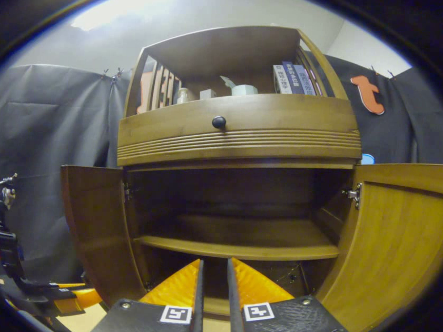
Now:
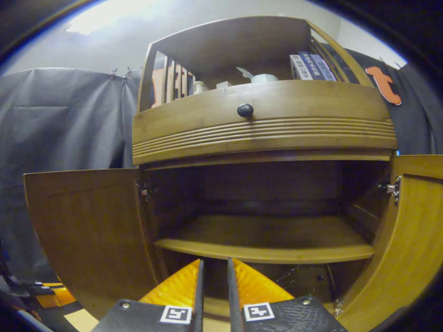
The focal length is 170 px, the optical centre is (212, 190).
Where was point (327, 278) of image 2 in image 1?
[300, 277]
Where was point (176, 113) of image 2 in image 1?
[159, 120]
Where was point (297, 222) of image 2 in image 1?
[269, 223]
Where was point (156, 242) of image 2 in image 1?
[136, 238]
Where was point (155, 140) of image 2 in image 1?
[138, 144]
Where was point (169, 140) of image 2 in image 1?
[151, 145]
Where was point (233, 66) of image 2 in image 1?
[218, 74]
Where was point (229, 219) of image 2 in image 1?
[205, 219]
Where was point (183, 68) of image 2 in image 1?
[171, 73]
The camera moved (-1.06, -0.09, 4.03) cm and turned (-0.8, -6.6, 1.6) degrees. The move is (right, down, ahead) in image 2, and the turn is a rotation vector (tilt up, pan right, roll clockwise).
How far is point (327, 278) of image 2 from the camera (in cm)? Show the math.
In image 1: (300, 277)
Lens distortion: too large to triangulate
Depth ≈ 49.7 cm
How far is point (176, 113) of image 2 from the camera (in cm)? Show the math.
In image 1: (159, 120)
Lens distortion: too large to triangulate
Depth ≈ 30.2 cm
